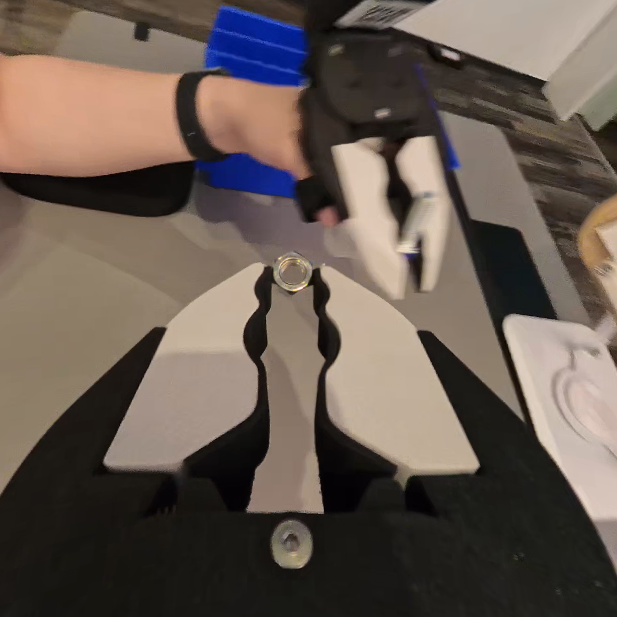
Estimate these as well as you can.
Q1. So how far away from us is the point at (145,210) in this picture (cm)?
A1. 36.3

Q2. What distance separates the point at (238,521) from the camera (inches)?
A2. 2.0

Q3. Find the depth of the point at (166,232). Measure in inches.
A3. 14.5

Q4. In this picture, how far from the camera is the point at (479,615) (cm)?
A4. 4.5

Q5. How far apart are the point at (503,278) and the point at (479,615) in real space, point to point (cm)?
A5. 53.3

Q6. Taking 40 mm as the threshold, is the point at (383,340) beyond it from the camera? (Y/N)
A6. Y.

